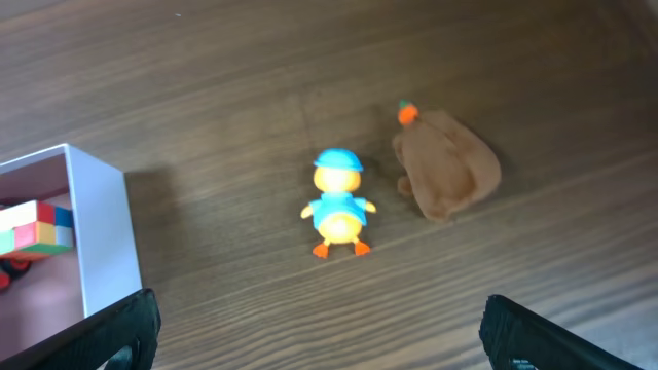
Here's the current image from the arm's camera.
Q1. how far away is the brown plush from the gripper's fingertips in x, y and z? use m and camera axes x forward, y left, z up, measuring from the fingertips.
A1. (0.220, -0.116, 0.057)

